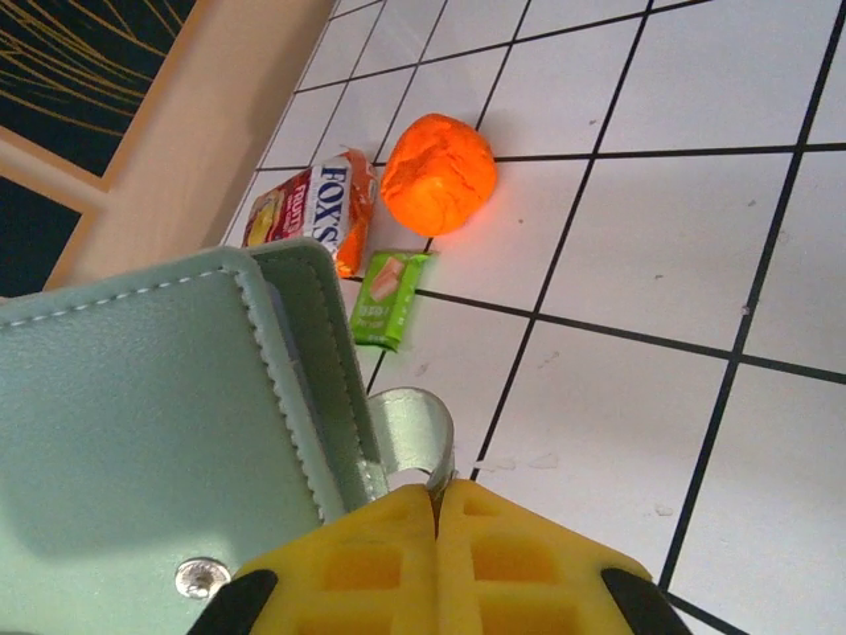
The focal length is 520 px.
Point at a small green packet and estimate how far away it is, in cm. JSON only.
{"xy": [391, 277], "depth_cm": 34.6}
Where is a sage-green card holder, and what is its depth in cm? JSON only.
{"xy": [189, 417], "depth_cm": 7.9}
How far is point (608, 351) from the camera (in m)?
0.25
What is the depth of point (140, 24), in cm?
55.3
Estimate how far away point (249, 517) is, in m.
0.09
